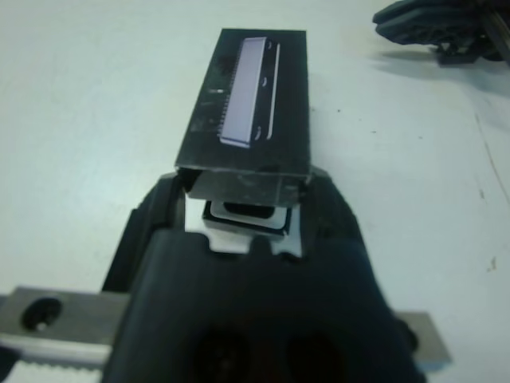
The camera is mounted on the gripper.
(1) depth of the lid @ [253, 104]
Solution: About 4 inches
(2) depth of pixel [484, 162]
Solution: About 7 inches
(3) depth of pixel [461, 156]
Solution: About 7 inches
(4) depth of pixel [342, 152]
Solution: About 7 inches
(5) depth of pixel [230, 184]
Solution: About 4 inches
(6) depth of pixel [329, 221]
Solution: About 3 inches
